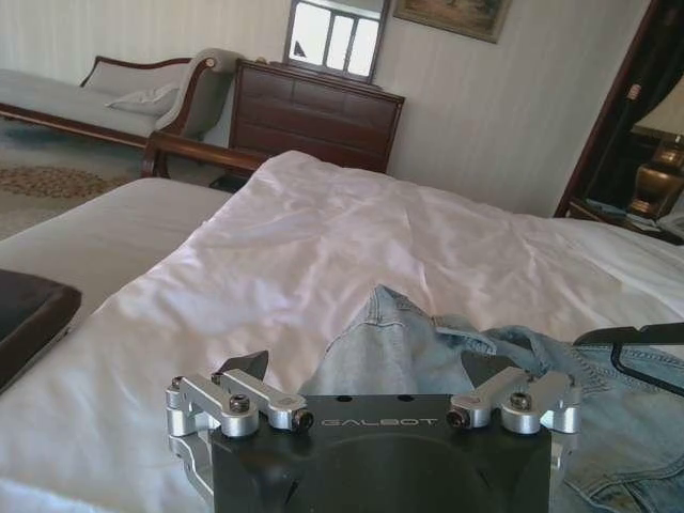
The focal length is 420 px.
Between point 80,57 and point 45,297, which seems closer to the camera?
point 45,297

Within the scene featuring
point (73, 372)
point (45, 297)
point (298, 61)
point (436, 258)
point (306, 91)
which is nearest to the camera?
point (73, 372)

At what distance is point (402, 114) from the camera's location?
340.6 centimetres

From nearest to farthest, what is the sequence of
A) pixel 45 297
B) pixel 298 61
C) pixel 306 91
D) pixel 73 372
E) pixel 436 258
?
1. pixel 73 372
2. pixel 45 297
3. pixel 436 258
4. pixel 306 91
5. pixel 298 61

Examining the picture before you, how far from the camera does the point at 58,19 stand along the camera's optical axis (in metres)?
3.187

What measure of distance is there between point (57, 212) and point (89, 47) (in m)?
1.890

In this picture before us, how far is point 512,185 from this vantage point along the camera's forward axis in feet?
11.832

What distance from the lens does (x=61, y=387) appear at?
374mm

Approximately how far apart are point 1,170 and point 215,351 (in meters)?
2.748

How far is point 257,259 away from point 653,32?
3.661 m

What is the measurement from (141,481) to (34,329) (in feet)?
0.656

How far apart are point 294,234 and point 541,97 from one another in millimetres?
3208

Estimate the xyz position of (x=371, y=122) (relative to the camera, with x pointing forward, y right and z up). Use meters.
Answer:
(2.958, 0.196, 0.980)

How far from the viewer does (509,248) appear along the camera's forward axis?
1.173 meters

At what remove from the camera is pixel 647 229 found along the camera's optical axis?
203.8 centimetres

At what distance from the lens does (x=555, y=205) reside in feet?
12.011

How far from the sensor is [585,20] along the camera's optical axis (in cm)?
309.5

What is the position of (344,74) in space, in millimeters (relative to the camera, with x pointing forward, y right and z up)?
(3258, 9, 1455)

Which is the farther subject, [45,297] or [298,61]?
[298,61]

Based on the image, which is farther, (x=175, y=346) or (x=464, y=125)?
(x=464, y=125)

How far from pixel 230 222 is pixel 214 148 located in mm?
891

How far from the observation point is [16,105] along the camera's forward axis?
2.721 metres

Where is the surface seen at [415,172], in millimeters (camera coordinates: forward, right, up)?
(3588, 610, 759)
